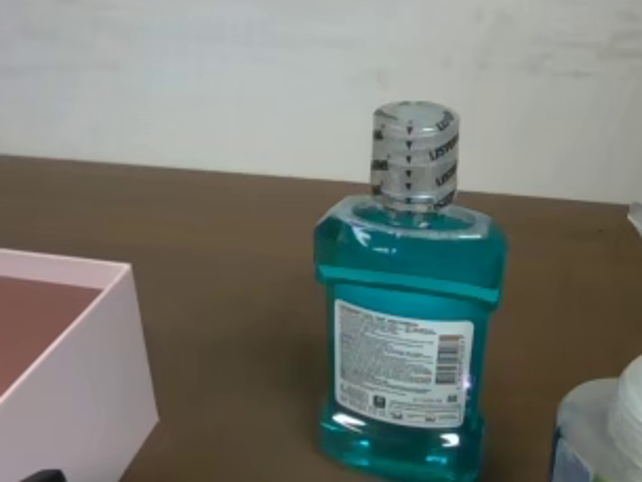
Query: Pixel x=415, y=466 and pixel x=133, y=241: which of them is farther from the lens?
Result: Pixel x=133, y=241
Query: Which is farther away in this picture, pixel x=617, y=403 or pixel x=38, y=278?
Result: Pixel x=38, y=278
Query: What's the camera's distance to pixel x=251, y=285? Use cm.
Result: ~48.3 cm
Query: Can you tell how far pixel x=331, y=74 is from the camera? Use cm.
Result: ~59.7 cm
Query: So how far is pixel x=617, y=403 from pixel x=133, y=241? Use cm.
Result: ~42.2 cm
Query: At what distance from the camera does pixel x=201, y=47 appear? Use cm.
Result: ~61.1 cm
